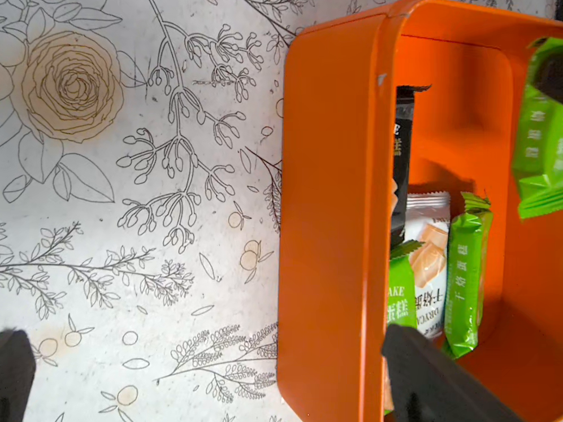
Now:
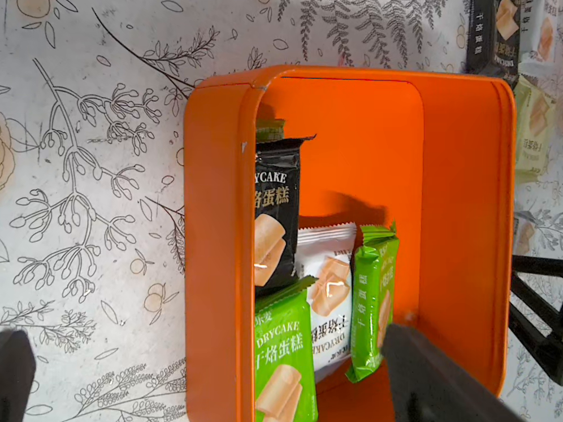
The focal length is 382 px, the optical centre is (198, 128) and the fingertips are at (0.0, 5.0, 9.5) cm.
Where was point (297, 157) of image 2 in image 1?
[411, 108]
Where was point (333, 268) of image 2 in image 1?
[431, 236]
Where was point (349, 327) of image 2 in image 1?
[443, 301]
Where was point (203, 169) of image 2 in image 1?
[311, 118]
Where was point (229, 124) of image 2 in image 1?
[355, 60]
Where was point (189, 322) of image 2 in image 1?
[283, 284]
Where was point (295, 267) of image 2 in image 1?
[398, 230]
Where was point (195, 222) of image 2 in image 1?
[295, 176]
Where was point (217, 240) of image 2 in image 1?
[329, 190]
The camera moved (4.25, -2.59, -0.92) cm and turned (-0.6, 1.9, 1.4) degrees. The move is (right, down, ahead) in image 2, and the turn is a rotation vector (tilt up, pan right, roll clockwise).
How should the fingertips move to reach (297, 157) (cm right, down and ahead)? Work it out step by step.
Same point in image 1: (411, 108)
Lens distortion: small
Corrected for the turn = (411, 108) rotated by (0.6, -1.9, -1.4) degrees = (394, 99)
Shift in x = 394 − 297 = 97 px
Pixels from centre = 394 − 198 = 196 px
Depth = (focal length × move right − pixels from centre × move ahead) ÷ shift = (382 × 4.25 − 196 × (-0.92)) ÷ 97 = (1623.5 − (-180.32)) ÷ 97 = 1803.82 ÷ 97 = 18.6 cm
Right of the camera = (x − centre x) × depth ÷ focal length = (297 − 198) × 18.6 ÷ 382 = 4.8 cm
Down from the camera = (y − centre y) × depth ÷ focal length = (157 − 128) × 18.6 ÷ 382 = 1.4 cm
Offset = (right, down, depth) − fingertips = (4.8, 1.4, 18.6) − (0.0, 5.0, 9.5) = (4.8, -3.6, 9.1) cm
Would the fingertips close on that exact spot? no
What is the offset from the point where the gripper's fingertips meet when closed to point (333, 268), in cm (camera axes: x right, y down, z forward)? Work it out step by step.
Same point in image 1: (431, 236)
Lens distortion: small
Corrected for the turn = (431, 236) rotated by (0.6, -1.9, -1.4) degrees = (416, 224)
Shift in x = 416 − 333 = 83 px
Pixels from centre = 416 − 198 = 218 px
Depth = (focal length × move right − pixels from centre × move ahead) ÷ shift = (382 × 4.25 − 218 × (-0.92)) ÷ 83 = (1623.5 − (-200.56)) ÷ 83 = 1824.06 ÷ 83 = 22.0 cm
Right of the camera ≈ 7.7 cm
Down from the camera ≈ 7.5 cm
Offset = (right, down, depth) − fingertips = (7.7, 7.5, 22.0) − (0.0, 5.0, 9.5) = (7.7, 2.5, 12.5) cm
Would the fingertips close on that exact spot? no
